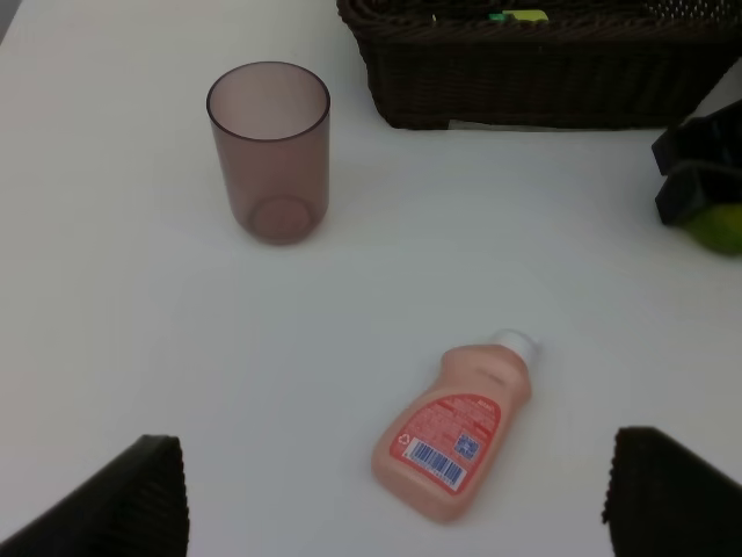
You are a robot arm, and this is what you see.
[request] L/R offset to the pink white-capped bottle from the tips (cm)? No need to be exact.
[reply] right 4 centimetres
[request] L/R offset to the green-yellow fruit from the tips (cm)? No need to be exact.
[reply] right 22 centimetres
[request] L/R offset to the translucent mauve cup from the tips (cm)? No need to be exact.
[reply] left 6 centimetres
[request] L/R offset to the dark brown basket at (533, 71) from the tips (cm)? No need to be exact.
[reply] right 11 centimetres
[request] what's the forward distance to the dark brown basket from the fingertips along the gripper's axis
In cm, please. No need to be exact.
[reply] 39 centimetres
[request] After going 30 centimetres forward, am I still short of the pink white-capped bottle? Answer yes or no.
[reply] no
[request] What's the image-vertical offset of the dark brown basket from the gripper's line in the wrist camera (cm)? No need to be exact.
[reply] up 2 centimetres
[request] What is the depth value of the translucent mauve cup (cm)? No need to be exact.
[reply] 38 centimetres
